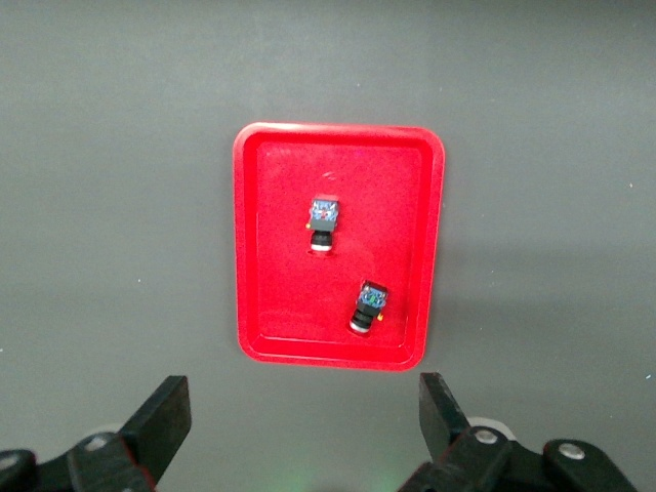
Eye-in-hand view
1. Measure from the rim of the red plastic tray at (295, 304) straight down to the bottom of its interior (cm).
2.3 centimeters.
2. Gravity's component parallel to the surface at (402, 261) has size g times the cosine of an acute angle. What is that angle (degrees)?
90 deg.
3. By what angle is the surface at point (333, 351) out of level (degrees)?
60 deg.
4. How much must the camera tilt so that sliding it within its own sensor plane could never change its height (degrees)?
14 deg.
